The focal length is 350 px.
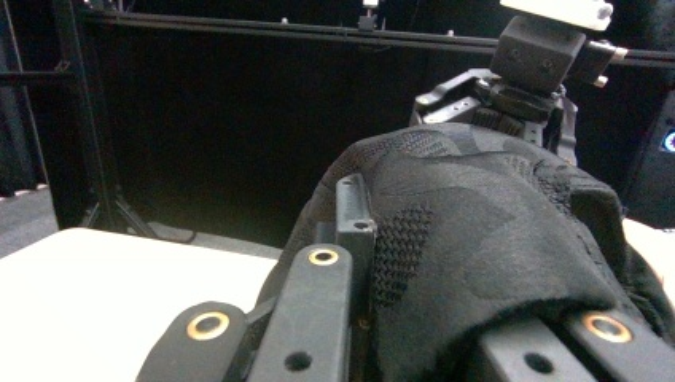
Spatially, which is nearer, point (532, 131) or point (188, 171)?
point (532, 131)

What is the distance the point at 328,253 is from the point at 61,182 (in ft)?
5.23

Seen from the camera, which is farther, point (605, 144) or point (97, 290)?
point (605, 144)

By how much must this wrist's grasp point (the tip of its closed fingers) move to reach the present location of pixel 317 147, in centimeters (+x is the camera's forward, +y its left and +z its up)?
(110.2, 8.0, 16.3)

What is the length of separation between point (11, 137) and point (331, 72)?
1984 millimetres

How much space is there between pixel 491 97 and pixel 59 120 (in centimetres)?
145.7

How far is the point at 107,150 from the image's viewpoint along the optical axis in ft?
4.21

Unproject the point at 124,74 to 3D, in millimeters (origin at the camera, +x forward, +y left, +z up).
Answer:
(1227, 761, 420)

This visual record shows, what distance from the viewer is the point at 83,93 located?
1.15m

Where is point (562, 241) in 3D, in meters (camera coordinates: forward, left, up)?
(0.067, -0.044, -0.010)

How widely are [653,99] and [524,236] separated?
125.7 cm

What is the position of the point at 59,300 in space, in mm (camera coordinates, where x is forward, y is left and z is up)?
(411, 334, -130)

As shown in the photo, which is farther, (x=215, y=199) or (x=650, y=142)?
(x=215, y=199)

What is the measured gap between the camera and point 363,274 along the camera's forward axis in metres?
0.08

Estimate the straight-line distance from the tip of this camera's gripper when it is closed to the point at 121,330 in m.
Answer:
0.39

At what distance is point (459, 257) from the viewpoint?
0.07 metres

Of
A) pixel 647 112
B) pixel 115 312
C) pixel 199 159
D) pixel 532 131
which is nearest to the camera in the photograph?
pixel 532 131

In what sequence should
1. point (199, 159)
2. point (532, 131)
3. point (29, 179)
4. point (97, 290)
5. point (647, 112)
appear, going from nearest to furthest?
1. point (532, 131)
2. point (97, 290)
3. point (647, 112)
4. point (199, 159)
5. point (29, 179)

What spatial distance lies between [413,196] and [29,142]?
2682mm

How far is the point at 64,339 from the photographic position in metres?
0.36

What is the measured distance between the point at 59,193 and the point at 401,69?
1334 mm

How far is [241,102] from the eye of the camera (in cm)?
120.4

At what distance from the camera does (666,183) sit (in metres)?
1.00

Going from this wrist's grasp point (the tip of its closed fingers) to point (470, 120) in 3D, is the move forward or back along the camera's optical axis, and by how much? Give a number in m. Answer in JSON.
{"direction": "forward", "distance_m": 0.111}

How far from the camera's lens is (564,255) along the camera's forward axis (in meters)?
0.06

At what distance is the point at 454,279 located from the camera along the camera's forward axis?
66 mm

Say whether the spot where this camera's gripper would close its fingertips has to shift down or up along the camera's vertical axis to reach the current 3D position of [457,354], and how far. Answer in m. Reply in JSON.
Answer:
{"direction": "down", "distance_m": 0.021}
